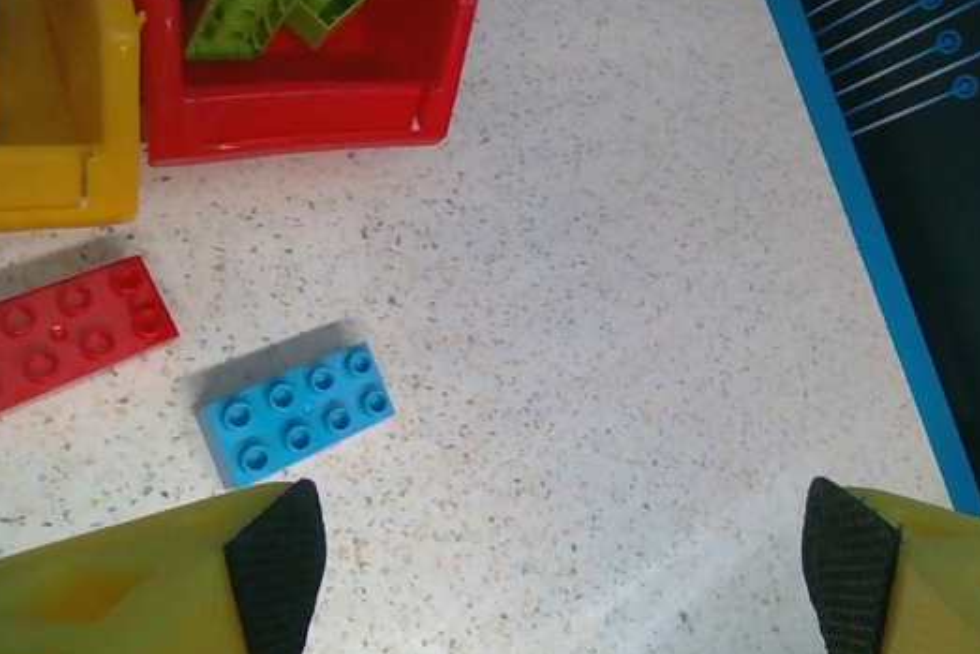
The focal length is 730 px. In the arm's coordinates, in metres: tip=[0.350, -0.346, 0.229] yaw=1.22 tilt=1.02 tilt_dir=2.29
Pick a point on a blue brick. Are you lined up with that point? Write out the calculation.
Blue brick: at (298, 411)
Spot straight below the gripper: (187, 528)
Gap right in the picture ≈ 0.027 m
Gap up in the picture ≈ 0.041 m
Picture right, in the arm's axes = (cos(yaw), sin(yaw)) = (cos(1.22), sin(1.22)) = (0.344, 0.939)
Picture up, in the arm's axes = (-sin(yaw), cos(yaw)) = (-0.939, 0.344)
Move = gap right × picture right + gap up × picture up = 0.027 × (0.344, 0.939) + 0.041 × (-0.939, 0.344) = (-0.029, 0.039) m
Target = tip + move = (0.350, -0.346) + (-0.029, 0.039) = (0.321, -0.307) m
Length of the move = √((-0.029)² + 0.039²) = 0.049 m
Lined up (within 0.02 m)? 0.049 ≥ 0.02, so no
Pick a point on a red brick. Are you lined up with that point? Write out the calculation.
Red brick: at (49, 338)
Spot straight below the gripper: (187, 528)
Gap right in the picture ≈ -0.054 m
Gap up in the picture ≈ 0.055 m
Picture right, in the arm's axes = (cos(yaw), sin(yaw)) = (cos(1.22), sin(1.22)) = (0.344, 0.939)
Picture up, in the arm's axes = (-sin(yaw), cos(yaw)) = (-0.939, 0.344)
Move = gap right × picture right + gap up × picture up = -0.054 × (0.344, 0.939) + 0.055 × (-0.939, 0.344) = (-0.070, -0.032) m
Target = tip + move = (0.350, -0.346) + (-0.070, -0.032) = (0.280, -0.378) m
Length of the move = √((-0.070)² + (-0.032)²) = 0.077 m
Lined up (within 0.02 m)? 0.077 ≥ 0.02, so no
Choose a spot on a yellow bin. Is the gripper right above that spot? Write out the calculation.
Yellow bin: at (30, 182)
Spot straight below the gripper: (187, 528)
Gap right in the picture ≈ -0.069 m
Gap up in the picture ≈ 0.096 m
Picture right, in the arm's axes = (cos(yaw), sin(yaw)) = (cos(1.22), sin(1.22)) = (0.344, 0.939)
Picture up, in the arm's axes = (-sin(yaw), cos(yaw)) = (-0.939, 0.344)
Move = gap right × picture right + gap up × picture up = -0.069 × (0.344, 0.939) + 0.096 × (-0.939, 0.344) = (-0.114, -0.032) m
Target = tip + move = (0.350, -0.346) + (-0.114, -0.032) = (0.236, -0.378) m
Length of the move = √((-0.114)² + (-0.032)²) = 0.118 m
Lined up (within 0.02 m)? 0.118 ≥ 0.02, so no
